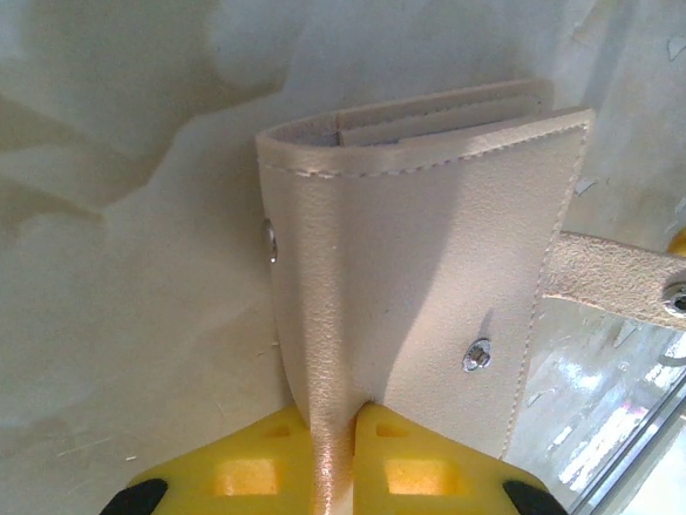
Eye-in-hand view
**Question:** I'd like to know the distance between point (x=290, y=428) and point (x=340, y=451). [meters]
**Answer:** 0.012 meters

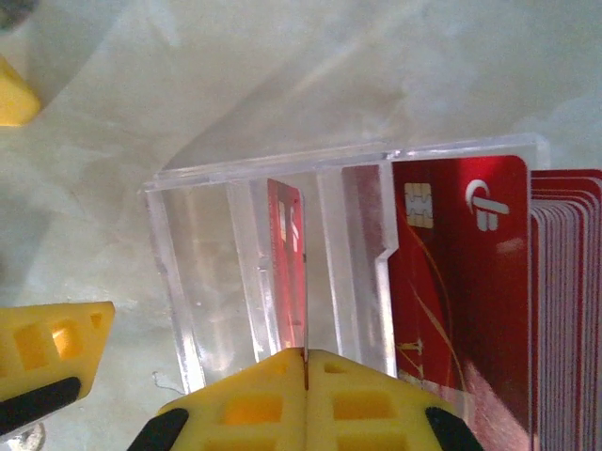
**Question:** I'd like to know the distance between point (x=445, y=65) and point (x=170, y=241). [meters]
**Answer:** 0.127 meters

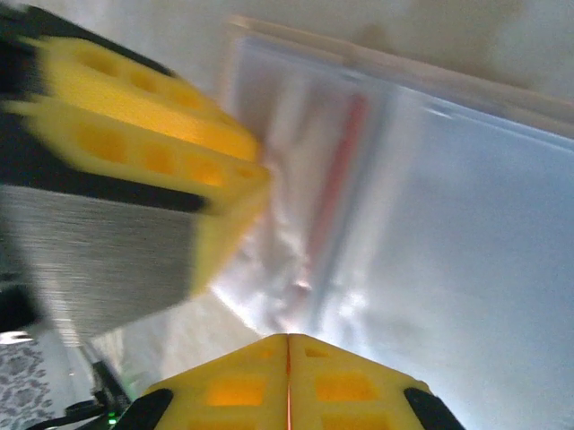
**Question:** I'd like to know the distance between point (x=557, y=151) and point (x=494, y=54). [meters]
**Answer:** 0.024 meters

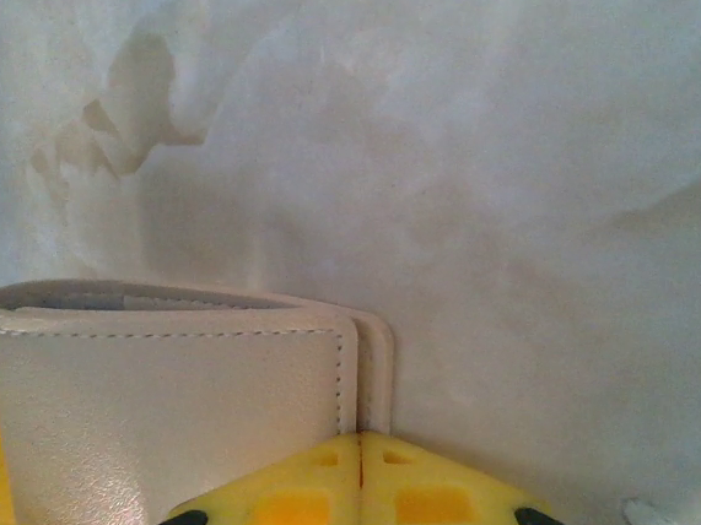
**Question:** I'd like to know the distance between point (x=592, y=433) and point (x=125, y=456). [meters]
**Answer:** 0.082 meters

